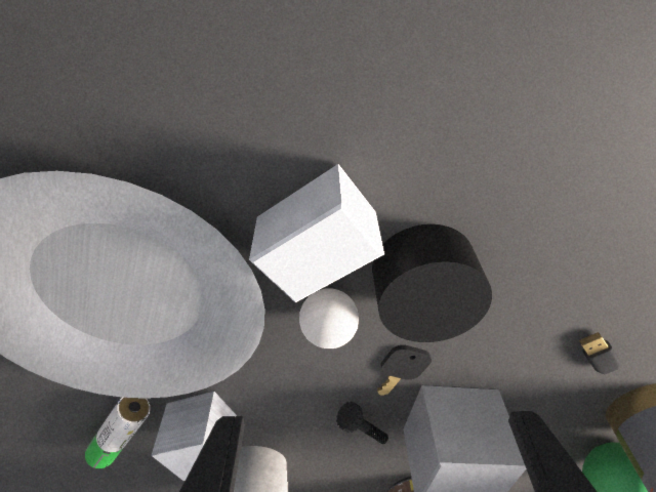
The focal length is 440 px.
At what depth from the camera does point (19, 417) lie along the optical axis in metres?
0.305

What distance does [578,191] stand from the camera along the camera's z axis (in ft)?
0.668

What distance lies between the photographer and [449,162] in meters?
0.193

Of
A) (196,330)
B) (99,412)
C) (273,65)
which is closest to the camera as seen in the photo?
(273,65)

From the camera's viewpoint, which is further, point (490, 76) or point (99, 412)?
point (99, 412)

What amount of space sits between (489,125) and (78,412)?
317mm

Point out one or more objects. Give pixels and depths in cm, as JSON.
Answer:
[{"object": "bolt", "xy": [355, 420], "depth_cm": 28.9}, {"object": "cap", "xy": [429, 284], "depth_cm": 19.7}, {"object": "block", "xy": [316, 235], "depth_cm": 17.2}, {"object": "cube", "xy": [187, 431], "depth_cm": 27.4}, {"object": "ball", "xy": [328, 318], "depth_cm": 21.4}, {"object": "key", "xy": [403, 366], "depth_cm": 27.5}]

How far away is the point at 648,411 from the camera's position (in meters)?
0.289

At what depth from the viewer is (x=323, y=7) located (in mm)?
155

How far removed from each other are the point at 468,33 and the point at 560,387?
248 millimetres

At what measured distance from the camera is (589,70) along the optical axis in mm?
170

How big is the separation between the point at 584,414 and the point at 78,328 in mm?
346

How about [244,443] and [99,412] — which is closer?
[99,412]

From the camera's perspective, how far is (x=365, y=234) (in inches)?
6.84

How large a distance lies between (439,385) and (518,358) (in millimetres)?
54

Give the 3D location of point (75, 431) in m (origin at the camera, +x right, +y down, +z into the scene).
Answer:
(-0.184, 0.135, 0.317)

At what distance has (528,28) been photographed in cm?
16.0

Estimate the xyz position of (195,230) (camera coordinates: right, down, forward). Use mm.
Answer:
(-59, -7, 193)
